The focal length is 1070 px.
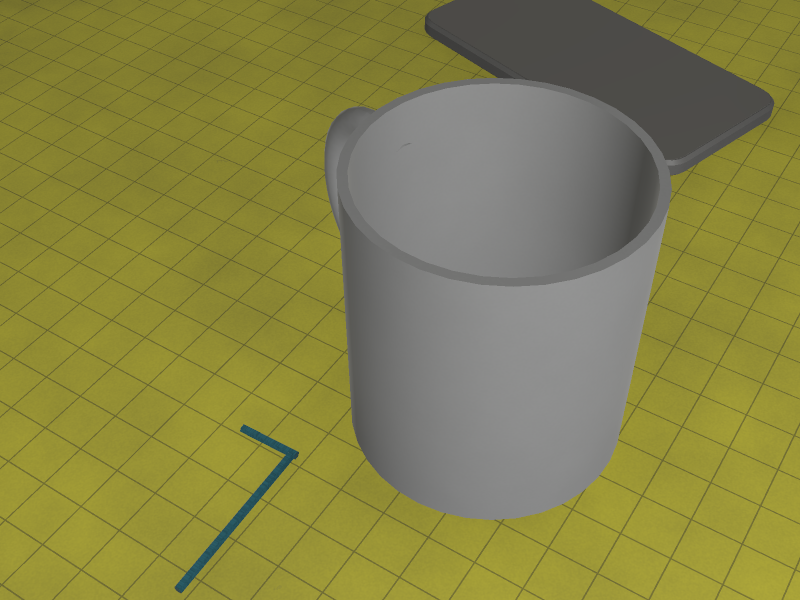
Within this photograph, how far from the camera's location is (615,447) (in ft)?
1.126

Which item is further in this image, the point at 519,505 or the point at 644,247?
the point at 519,505

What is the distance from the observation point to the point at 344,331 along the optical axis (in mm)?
381

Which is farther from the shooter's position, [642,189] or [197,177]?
[197,177]

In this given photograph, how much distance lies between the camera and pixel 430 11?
1.761 feet

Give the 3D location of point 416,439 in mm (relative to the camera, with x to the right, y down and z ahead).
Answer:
(5, 40, 307)

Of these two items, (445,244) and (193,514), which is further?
(445,244)

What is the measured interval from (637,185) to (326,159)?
10.5 centimetres

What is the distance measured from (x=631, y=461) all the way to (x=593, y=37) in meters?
0.240

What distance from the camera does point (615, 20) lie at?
0.513 meters

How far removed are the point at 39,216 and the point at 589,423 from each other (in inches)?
9.54

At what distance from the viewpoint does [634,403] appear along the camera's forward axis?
0.356 meters

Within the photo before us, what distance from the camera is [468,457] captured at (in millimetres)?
304

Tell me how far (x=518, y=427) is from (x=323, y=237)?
15.0cm

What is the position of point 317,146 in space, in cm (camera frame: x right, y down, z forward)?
(-3.5, -6.6, 45.8)

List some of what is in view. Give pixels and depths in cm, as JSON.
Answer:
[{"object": "phone", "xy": [608, 69], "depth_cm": 48.3}, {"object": "hex key", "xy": [245, 507], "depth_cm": 32.5}]

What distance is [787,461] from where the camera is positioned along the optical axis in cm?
33.9

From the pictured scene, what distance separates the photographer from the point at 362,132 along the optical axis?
0.299m
